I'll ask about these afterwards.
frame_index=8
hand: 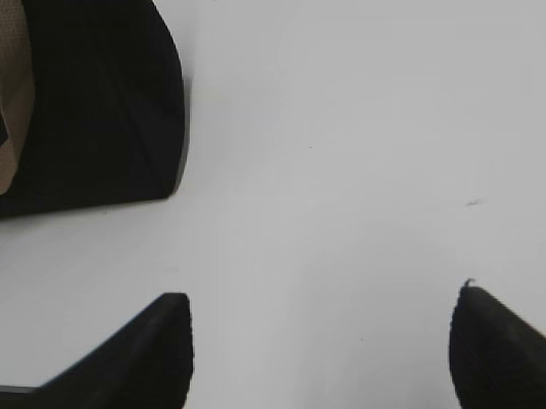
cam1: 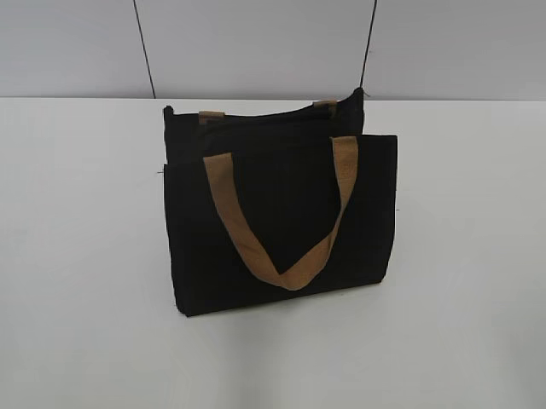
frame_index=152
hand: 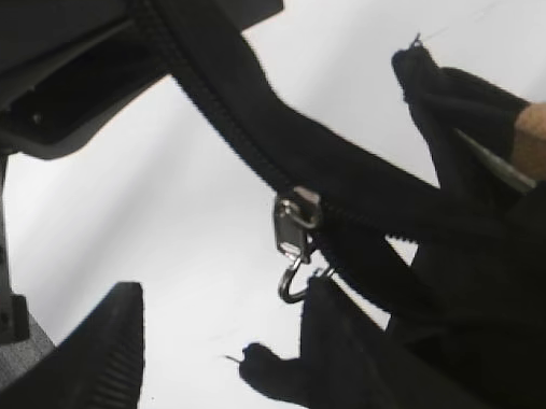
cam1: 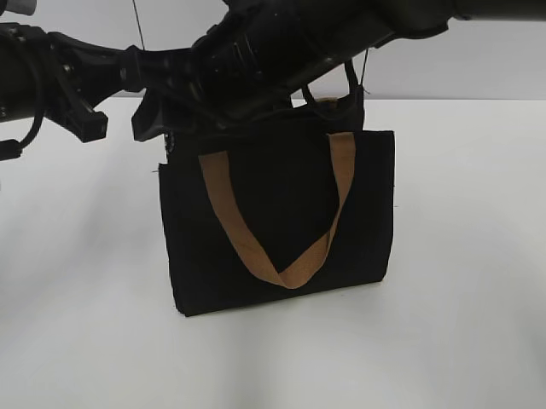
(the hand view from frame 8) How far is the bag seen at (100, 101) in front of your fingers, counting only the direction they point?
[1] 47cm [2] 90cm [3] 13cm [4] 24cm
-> 4
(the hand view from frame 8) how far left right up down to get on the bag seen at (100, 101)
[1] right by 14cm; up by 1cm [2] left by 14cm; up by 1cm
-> 2
